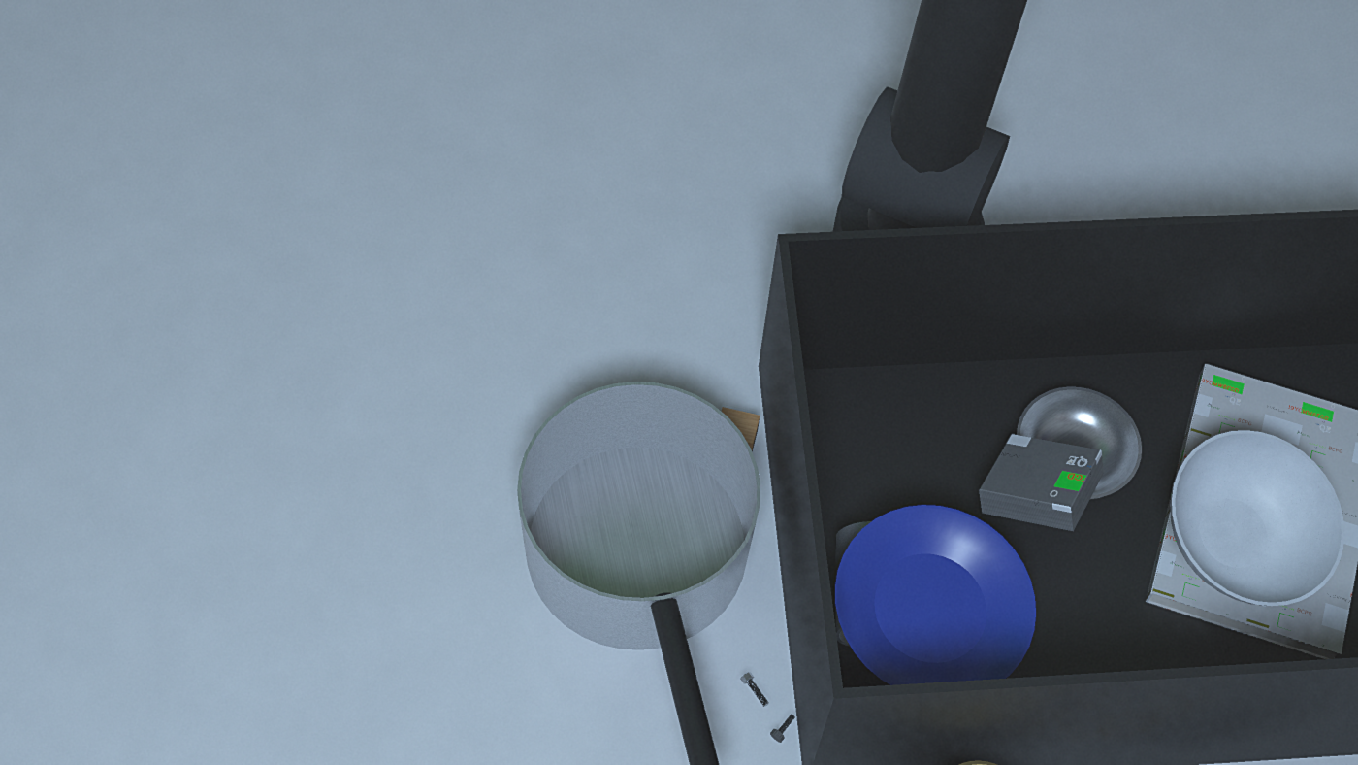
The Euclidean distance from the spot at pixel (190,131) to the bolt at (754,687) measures 0.78 m.
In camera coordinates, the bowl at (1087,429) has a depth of 1.71 m.
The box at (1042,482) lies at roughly 1.60 m from the camera.
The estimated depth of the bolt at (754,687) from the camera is 1.58 m.
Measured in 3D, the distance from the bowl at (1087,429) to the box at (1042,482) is 0.13 m.
